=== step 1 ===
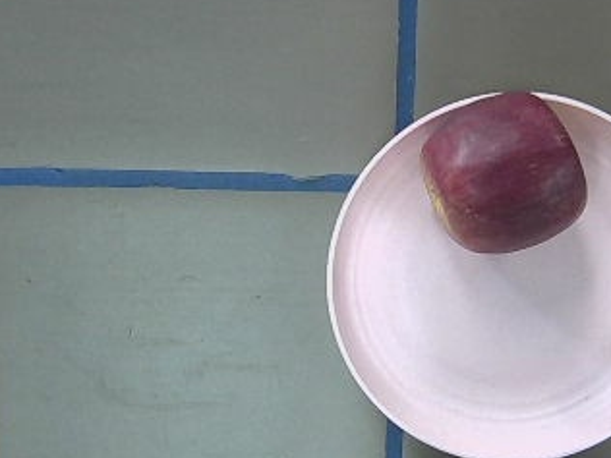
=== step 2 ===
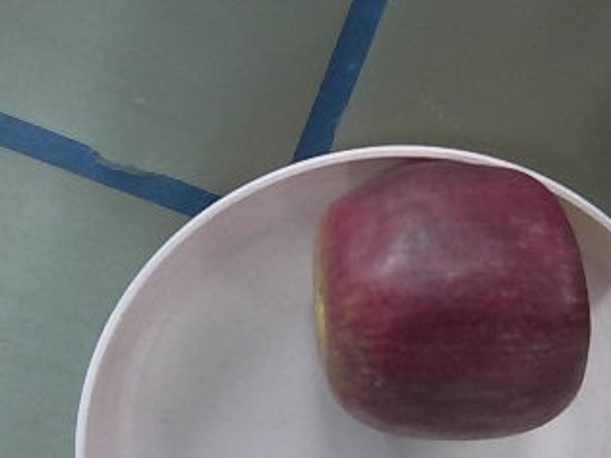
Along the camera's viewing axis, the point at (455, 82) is 11.0 inches out.
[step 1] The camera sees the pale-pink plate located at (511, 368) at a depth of 19.4 inches.
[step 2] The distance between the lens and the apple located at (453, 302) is 8.4 inches.
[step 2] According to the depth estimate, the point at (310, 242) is 11.0 inches from the camera.
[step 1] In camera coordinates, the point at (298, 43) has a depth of 19.4 inches.
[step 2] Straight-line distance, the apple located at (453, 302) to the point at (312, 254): 3.0 inches.
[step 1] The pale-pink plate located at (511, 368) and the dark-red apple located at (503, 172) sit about 5.2 inches from each other.
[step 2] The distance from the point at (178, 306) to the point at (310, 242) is 1.8 inches.
